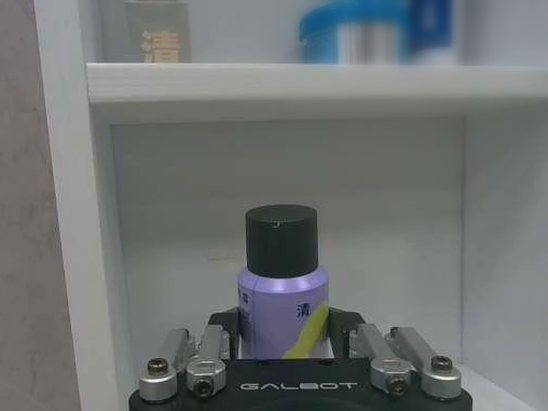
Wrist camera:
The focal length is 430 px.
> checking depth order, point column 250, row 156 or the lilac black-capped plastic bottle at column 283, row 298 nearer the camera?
The lilac black-capped plastic bottle at column 283, row 298
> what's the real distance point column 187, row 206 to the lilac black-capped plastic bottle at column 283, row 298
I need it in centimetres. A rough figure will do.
About 13 cm
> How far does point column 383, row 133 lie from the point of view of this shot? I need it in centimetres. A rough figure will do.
About 32 cm
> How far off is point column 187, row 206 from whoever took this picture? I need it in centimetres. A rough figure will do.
About 29 cm
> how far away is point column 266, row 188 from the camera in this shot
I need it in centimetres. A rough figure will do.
About 30 cm
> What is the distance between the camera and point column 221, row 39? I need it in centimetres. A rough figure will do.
About 29 cm
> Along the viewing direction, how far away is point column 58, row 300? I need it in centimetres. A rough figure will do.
About 29 cm
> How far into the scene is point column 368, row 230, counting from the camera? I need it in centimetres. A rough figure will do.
About 32 cm
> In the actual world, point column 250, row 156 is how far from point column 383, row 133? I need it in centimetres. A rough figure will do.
About 10 cm
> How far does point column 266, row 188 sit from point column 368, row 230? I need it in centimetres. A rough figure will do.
About 8 cm
